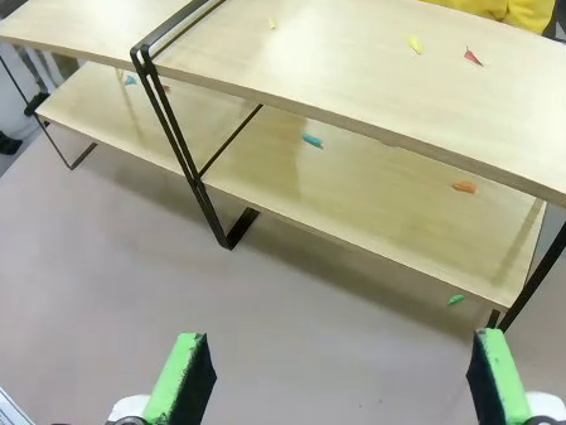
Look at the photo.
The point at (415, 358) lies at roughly 60.8cm from the camera.
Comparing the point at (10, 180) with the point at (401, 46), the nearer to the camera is the point at (401, 46).
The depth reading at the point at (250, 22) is 58.3cm.
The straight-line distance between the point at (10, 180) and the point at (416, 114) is 112.6cm.
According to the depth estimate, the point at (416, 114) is 42.2cm from the camera.
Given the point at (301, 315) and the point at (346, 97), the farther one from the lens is the point at (301, 315).
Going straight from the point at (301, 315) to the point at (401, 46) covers 41.7cm.
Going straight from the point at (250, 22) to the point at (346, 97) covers 22.0cm.
